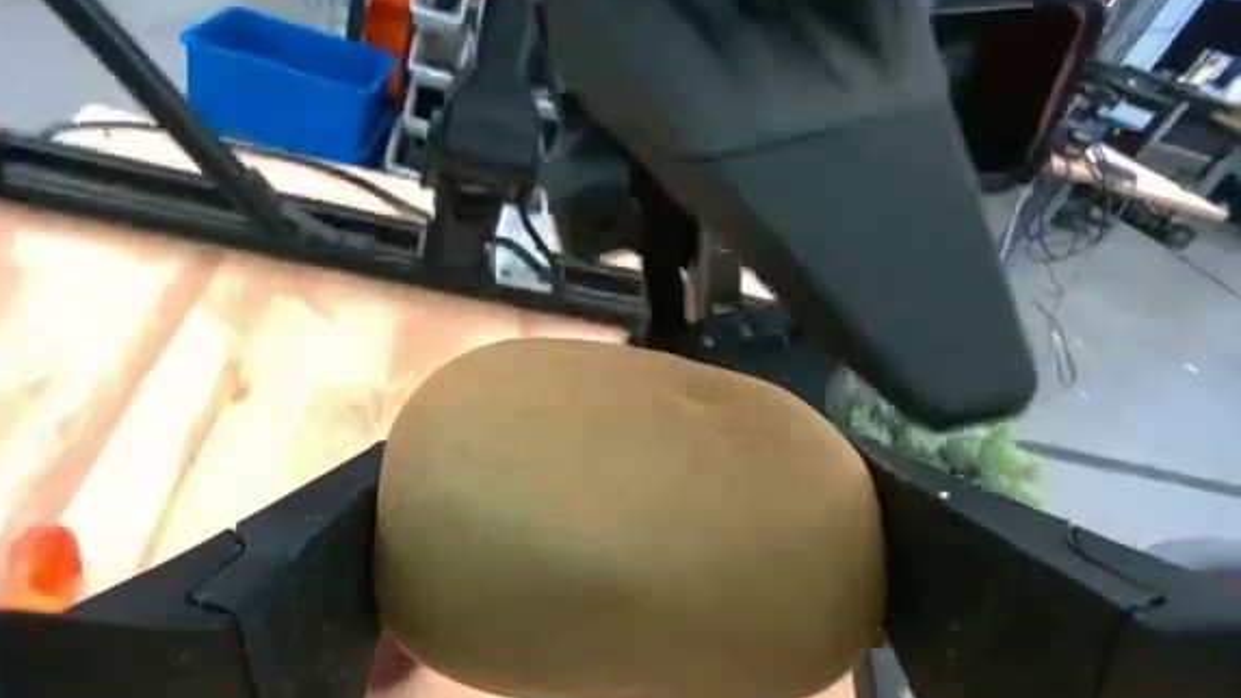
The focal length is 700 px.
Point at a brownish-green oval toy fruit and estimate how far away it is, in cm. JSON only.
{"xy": [626, 530], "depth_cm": 8.3}
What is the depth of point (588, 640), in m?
0.082
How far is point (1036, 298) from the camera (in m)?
3.426
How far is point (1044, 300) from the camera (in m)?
3.437
